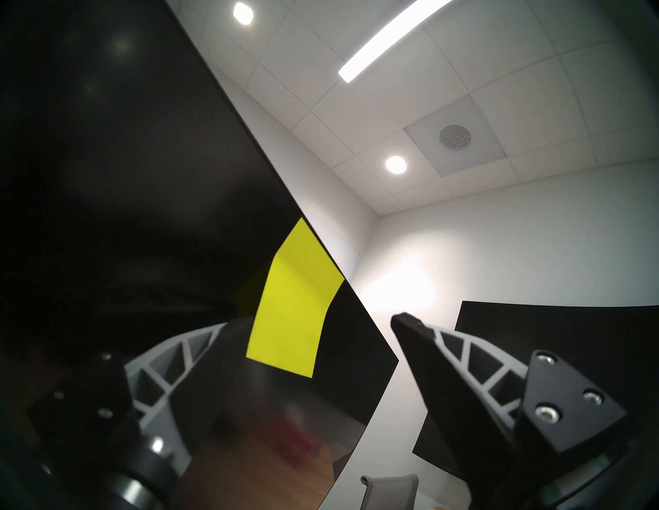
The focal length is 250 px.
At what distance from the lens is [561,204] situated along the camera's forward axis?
1454mm

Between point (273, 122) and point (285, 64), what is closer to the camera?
point (285, 64)

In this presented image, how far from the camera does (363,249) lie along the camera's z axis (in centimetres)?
307.1

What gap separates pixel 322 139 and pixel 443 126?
1.198 meters

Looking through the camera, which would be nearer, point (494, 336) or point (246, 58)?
point (494, 336)

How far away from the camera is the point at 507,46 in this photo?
1088 millimetres

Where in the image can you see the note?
(293, 285)

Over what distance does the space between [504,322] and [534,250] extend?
0.572 meters

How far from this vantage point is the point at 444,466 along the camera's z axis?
104.7 cm

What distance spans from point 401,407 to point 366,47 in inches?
90.57

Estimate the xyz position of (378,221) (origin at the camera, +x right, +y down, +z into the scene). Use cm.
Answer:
(65.6, -41.3, 320.5)

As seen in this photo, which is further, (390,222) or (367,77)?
(390,222)

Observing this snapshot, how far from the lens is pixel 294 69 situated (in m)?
1.910

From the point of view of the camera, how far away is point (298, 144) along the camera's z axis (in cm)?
267.3

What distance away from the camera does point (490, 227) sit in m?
1.838

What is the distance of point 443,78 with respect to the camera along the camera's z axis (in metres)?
1.475

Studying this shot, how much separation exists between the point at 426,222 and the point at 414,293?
818 millimetres

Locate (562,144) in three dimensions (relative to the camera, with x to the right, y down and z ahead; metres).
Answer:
(1.595, -0.740, 1.381)
